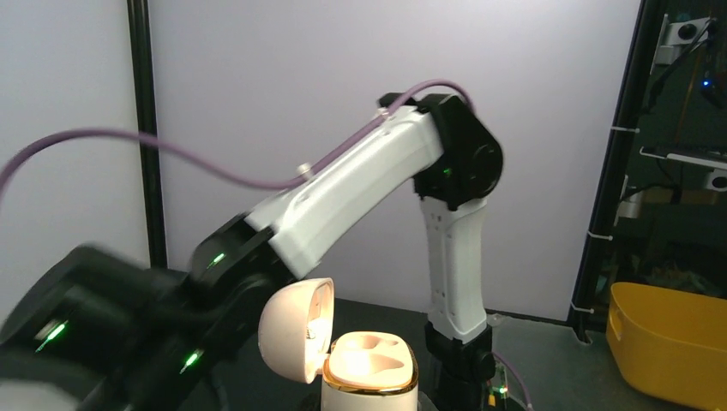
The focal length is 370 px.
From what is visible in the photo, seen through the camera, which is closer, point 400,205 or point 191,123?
point 400,205

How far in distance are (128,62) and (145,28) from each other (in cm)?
8.4

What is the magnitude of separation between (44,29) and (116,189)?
1.068ft

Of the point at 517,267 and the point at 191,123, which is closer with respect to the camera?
the point at 517,267

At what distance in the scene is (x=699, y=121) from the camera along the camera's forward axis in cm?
63.8

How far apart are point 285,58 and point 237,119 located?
174mm

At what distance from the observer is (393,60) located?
28.95 inches

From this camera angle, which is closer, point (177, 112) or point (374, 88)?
point (374, 88)

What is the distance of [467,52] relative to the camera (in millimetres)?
706

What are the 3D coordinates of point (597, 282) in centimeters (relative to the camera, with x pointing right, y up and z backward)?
(46.2, -14.9, -74.2)

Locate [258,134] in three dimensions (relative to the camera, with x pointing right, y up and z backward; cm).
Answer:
(-24.1, 16.6, -82.9)

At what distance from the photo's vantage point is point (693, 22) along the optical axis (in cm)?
59.0

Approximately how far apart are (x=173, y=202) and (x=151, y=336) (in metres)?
0.763

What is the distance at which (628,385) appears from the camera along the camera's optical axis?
24.25 inches

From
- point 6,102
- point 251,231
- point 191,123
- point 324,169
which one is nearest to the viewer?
point 251,231

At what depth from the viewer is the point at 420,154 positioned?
0.342 m

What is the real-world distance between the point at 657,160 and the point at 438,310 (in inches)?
20.69

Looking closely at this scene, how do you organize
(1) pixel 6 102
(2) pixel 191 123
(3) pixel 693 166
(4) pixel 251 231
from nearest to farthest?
(4) pixel 251 231 < (1) pixel 6 102 < (3) pixel 693 166 < (2) pixel 191 123

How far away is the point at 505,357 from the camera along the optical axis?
0.669m

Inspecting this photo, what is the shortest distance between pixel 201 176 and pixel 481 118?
649 millimetres

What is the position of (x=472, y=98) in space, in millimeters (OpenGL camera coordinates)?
(206, 215, -723)

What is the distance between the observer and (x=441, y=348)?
19.41 inches

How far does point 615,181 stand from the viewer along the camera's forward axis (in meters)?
0.684
